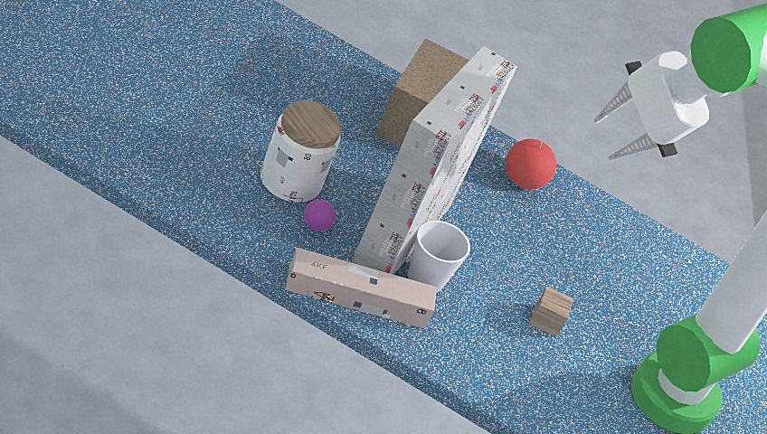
Prompt: Estimate the real-world distance between the block at (551, 311) and the ball at (319, 214).
Response: 1ft

Prompt: Would a 0.1ft slot accommodate the jar at (301, 151) widthwise?
Response: Nope

Prompt: Does the ball at (319, 214) measure wider than 0.2ft across?
Response: Nope

Prompt: narrower than 0.1ft, the block at (551, 311)?
Response: Nope

Prompt: Let me know the depth of the ball at (319, 214).
Response: 7ft

Prompt: If I'm looking through this camera, how far away is the block at (551, 311)?
Response: 7ft

Prompt: For a 0.1ft opening, is the cup at (438, 253) narrow enough?
Response: Nope

